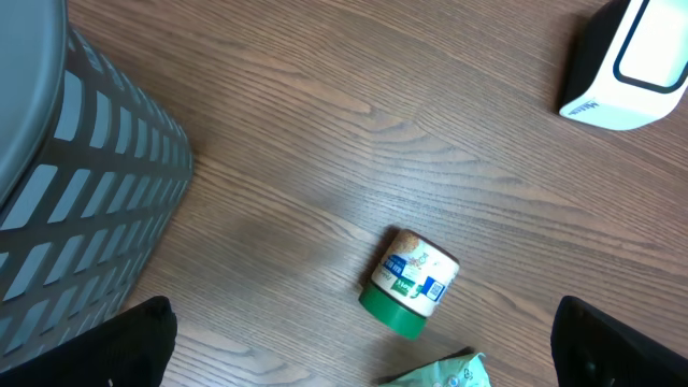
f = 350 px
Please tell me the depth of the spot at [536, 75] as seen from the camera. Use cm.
39.2 centimetres
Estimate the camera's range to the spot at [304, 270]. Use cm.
36.6 centimetres
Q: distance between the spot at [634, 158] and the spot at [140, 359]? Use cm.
50.7 centimetres
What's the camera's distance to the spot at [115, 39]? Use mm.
351 millimetres
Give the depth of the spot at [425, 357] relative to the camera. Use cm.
37.6 centimetres
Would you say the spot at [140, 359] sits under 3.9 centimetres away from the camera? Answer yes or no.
no
